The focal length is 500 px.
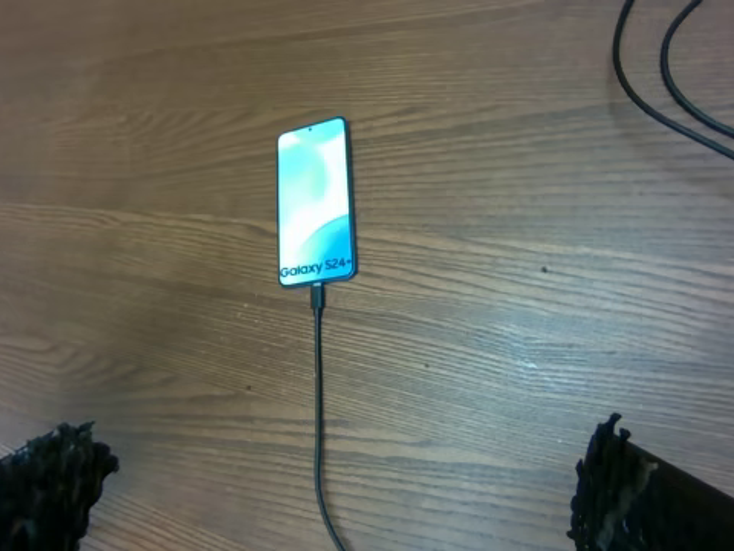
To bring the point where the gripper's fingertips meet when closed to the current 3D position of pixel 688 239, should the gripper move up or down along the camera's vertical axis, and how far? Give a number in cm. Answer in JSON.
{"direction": "up", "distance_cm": 5.9}

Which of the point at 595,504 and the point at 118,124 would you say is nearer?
the point at 595,504

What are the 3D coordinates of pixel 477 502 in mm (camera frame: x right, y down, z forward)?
(80, 164, 361)

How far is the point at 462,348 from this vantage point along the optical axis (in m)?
0.390

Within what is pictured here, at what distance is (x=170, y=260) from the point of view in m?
0.513

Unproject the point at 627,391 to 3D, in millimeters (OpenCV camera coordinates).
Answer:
(178, 79, 345)

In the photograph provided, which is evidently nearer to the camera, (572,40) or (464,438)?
(464,438)

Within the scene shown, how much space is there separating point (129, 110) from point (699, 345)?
625 mm

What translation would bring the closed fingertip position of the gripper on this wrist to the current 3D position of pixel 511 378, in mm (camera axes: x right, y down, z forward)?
(111, 42, 278)

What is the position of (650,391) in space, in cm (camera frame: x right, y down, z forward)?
(19.0, 7.8, 34.1)

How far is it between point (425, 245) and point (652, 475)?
0.347m

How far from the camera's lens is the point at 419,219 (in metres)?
0.427

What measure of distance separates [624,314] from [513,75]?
0.718ft

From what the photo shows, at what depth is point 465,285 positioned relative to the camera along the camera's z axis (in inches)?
15.77

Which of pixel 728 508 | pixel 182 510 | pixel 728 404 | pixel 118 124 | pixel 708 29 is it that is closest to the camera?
pixel 728 508

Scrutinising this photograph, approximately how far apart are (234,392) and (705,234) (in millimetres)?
393

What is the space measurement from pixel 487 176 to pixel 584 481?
345mm

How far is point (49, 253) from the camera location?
1.915ft

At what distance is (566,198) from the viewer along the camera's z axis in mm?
390

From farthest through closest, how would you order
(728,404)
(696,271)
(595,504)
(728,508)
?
(696,271), (728,404), (595,504), (728,508)

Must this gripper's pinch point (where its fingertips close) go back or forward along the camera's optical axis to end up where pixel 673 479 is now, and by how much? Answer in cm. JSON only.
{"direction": "back", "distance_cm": 2.1}

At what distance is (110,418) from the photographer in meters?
0.493

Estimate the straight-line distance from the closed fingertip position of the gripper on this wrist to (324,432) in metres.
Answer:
0.333

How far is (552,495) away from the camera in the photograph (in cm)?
34.6

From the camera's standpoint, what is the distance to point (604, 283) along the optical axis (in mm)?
366

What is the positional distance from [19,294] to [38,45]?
38.4cm

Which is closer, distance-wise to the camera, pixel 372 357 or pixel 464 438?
pixel 464 438
